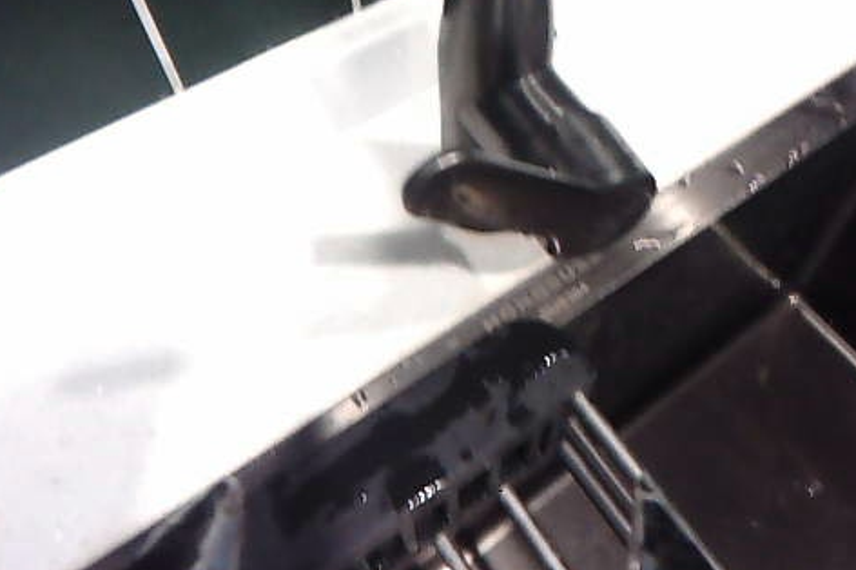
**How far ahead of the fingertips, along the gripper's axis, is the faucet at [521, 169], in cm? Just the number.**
13.0

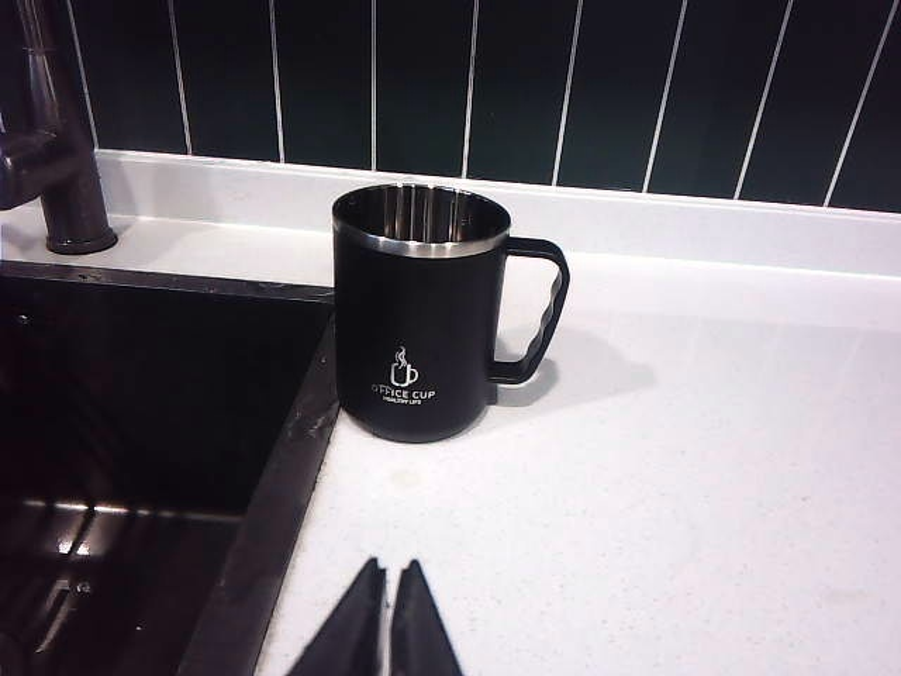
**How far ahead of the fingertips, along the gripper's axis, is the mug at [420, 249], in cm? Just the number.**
18.8

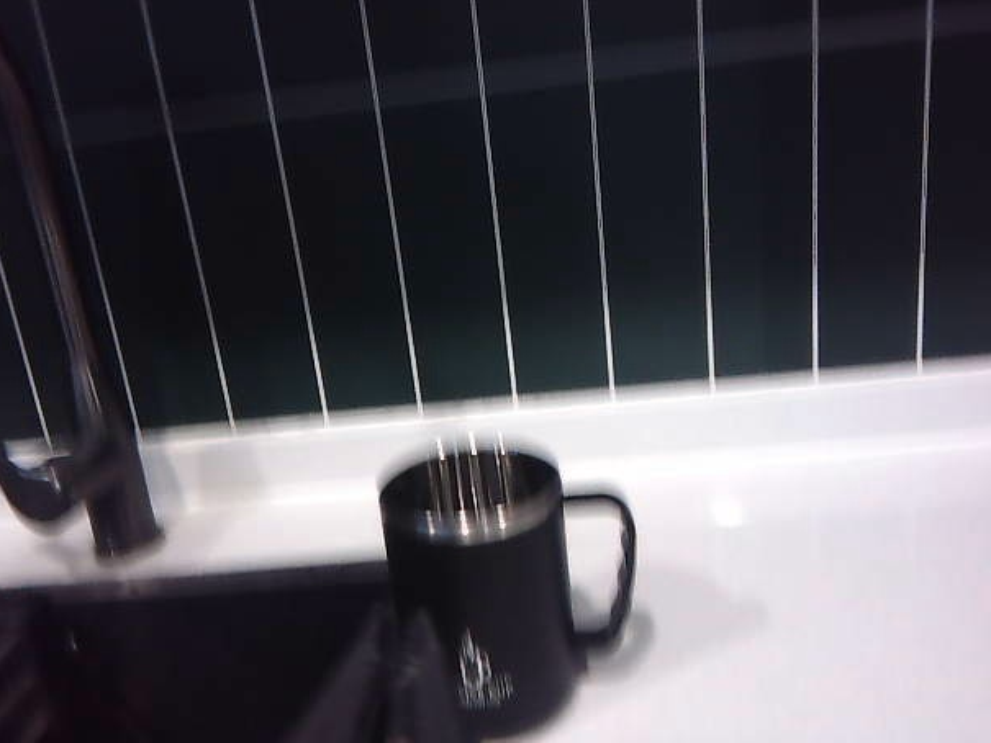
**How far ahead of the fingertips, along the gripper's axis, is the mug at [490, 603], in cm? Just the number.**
15.3

